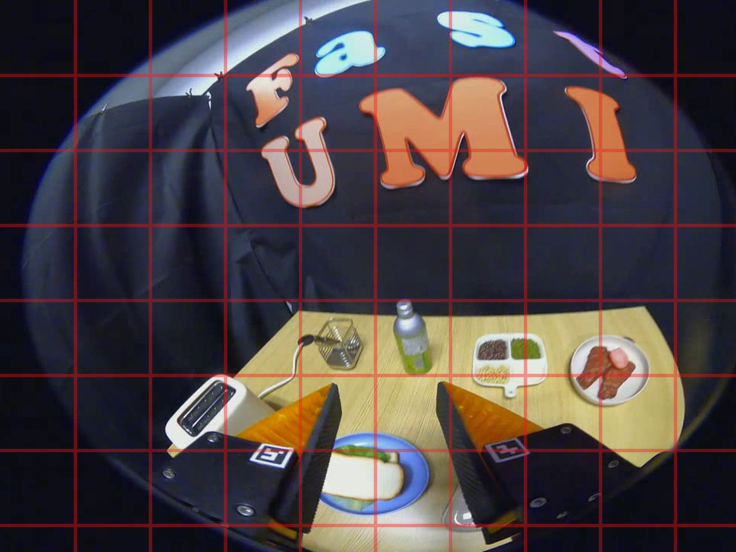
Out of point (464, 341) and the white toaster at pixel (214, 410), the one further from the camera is point (464, 341).
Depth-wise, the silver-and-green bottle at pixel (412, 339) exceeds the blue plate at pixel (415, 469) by 7.0 inches.
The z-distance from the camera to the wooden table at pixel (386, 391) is 18.9 inches.
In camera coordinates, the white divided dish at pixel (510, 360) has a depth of 17.3 inches.
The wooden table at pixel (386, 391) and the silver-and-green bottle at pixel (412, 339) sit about 6.1 inches from each other.
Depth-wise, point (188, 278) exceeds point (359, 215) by 4.6 inches.
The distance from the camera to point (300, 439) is 3.1 inches.
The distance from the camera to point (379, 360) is 22.8 inches.
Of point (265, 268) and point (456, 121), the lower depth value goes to point (456, 121).
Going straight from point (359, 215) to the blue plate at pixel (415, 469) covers 26.9 inches.
